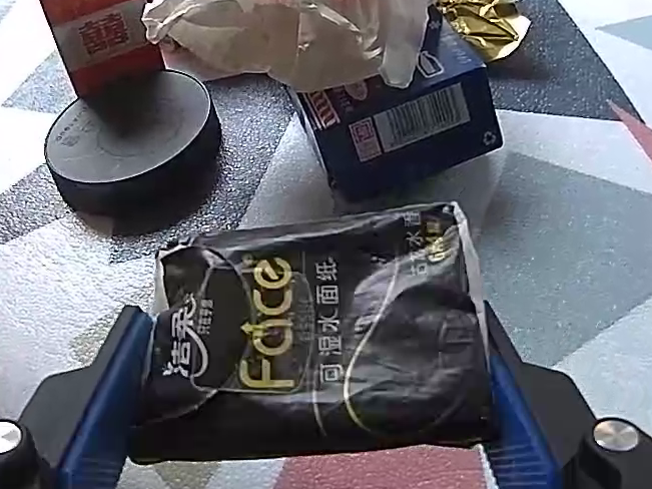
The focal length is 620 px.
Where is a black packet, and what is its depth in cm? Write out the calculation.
Pixel: (343, 334)
Opposite edges: (152, 344), (483, 321)
Span in the image = sqrt((483 - 152)**2 + (344 - 321)**2) = 332 px
Real span ~ 5.9 cm
Distance = focal length * real span / span in the image = 620 * 5.9 / 332 = 11.0 cm
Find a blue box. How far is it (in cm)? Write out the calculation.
Pixel: (382, 139)
Opposite edges: (316, 146), (486, 71)
Span in the image = sqrt((486 - 316)**2 + (146 - 71)**2) = 186 px
Real span ~ 7.9 cm
Distance = focal length * real span / span in the image = 620 * 7.9 / 186 = 26.3 cm
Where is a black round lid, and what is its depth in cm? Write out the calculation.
Pixel: (136, 139)
Opposite edges: (53, 178), (213, 108)
Span in the image = sqrt((213 - 53)**2 + (178 - 108)**2) = 175 px
Real span ~ 8.7 cm
Distance = focal length * real span / span in the image = 620 * 8.7 / 175 = 30.8 cm
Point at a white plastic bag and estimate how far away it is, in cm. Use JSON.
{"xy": [319, 3], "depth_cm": 24.5}
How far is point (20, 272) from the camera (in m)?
0.27
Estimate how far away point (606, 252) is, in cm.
23.0
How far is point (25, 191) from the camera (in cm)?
30.8
